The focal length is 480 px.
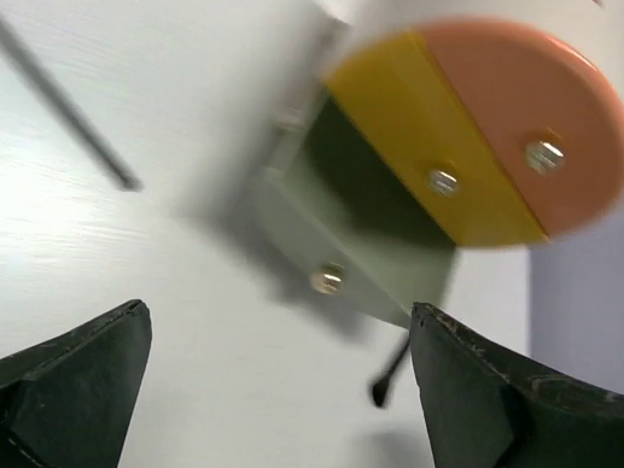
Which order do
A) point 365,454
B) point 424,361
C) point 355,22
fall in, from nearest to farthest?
1. point 424,361
2. point 355,22
3. point 365,454

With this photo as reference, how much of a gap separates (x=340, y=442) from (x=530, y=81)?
13.82 inches

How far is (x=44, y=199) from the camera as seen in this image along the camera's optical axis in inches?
11.68

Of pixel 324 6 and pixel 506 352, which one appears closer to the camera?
pixel 506 352

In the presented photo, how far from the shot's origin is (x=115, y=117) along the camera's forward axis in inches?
13.15

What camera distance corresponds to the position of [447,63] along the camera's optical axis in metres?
0.299

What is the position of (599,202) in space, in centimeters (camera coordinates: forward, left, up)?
(34.6, -20.6, 2.3)

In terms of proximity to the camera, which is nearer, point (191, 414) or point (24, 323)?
point (24, 323)

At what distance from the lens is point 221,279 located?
0.380 metres

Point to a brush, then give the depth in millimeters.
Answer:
(39, 80), 302 millimeters

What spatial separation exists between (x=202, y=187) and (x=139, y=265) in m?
0.081

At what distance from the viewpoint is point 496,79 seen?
0.971 ft

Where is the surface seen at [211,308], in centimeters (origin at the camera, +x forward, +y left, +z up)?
(37.1, 8.0, -5.9)

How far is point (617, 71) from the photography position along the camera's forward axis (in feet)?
0.951

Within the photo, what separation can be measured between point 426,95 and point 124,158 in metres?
0.214

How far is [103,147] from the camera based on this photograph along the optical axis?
0.326 m

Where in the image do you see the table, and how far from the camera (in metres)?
(99,279), 0.315 metres

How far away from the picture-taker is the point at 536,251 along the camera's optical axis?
2.676ft

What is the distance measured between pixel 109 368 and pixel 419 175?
314 mm
